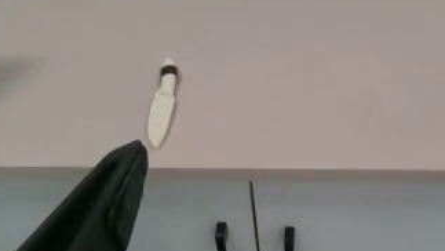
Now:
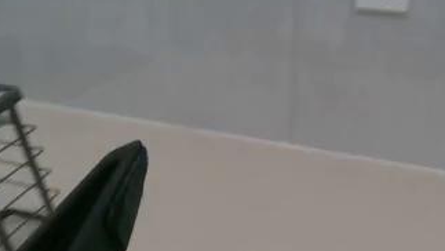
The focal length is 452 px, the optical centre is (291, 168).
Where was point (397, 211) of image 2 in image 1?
[291, 17]
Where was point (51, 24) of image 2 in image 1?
out of view
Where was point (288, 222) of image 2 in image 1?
[199, 37]
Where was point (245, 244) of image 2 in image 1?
[164, 55]
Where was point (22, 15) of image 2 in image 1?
out of view
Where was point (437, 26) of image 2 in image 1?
out of view
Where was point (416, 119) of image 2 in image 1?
out of view
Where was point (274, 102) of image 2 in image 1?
out of view
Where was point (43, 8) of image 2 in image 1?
out of view
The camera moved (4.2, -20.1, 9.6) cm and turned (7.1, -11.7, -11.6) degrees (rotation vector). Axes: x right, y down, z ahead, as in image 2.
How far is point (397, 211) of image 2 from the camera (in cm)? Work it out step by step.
In image 1: (291, 17)
Lens distortion: small
With the camera's turn undone = (291, 17) rotated by (-7.1, 11.7, 11.6) degrees = (407, 86)
Parallax in y = 86 − 211 = -125 px
Pixels from centre = 86 − 168 = -82 px
Depth = (focal length × move down − pixels from centre × move ahead) ÷ parallax = (452 × (-20.1) − (-82) × 9.6) ÷ (-125) = (-9085.2 − (-787.2)) ÷ (-125) = -8298 ÷ (-125) = 66.4 cm
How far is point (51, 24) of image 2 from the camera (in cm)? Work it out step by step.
In image 1: out of view, so can't triangulate
Estimated depth ≈ 90.4 cm
